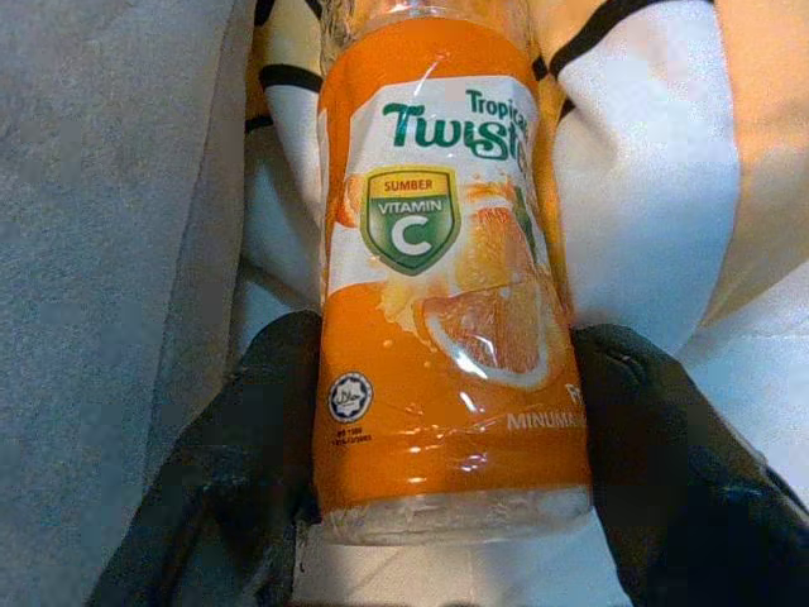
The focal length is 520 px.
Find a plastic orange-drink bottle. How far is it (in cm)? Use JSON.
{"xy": [450, 433], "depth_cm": 7.4}
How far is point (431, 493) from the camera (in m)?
0.072
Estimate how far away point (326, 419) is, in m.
0.080
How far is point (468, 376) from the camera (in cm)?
7.7
